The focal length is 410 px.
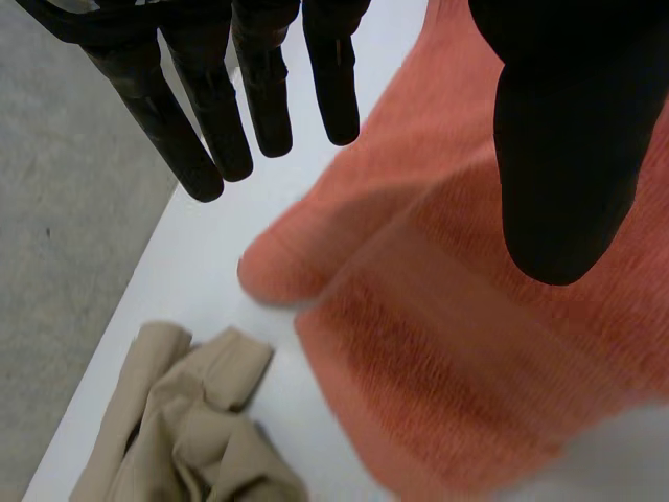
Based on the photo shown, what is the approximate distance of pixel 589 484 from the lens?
0.13 m

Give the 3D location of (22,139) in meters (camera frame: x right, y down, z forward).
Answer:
(-0.330, -0.121, 0.429)

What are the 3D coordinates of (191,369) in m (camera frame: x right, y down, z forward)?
(-0.088, 0.070, 0.250)

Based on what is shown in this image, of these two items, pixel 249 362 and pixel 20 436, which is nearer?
pixel 249 362

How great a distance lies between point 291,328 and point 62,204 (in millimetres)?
358

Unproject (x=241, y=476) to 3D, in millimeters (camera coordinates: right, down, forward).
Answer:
(-43, 102, 187)

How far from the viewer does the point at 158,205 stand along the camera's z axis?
531mm

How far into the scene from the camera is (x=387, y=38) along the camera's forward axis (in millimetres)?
335

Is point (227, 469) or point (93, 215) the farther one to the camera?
point (93, 215)

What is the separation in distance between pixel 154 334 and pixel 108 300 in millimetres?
291

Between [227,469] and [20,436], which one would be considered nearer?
[227,469]

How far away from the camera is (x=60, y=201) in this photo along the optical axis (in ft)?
1.50

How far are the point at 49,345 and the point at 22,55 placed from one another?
31.3 cm

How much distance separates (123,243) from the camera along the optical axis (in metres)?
0.51

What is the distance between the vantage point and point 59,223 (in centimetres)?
46.0

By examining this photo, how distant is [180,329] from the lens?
265 mm

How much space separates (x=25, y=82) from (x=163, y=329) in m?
0.35

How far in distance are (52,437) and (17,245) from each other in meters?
0.23

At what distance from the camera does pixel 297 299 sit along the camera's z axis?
0.881ft

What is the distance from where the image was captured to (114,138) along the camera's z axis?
0.49m

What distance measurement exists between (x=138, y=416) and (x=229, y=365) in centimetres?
5.9
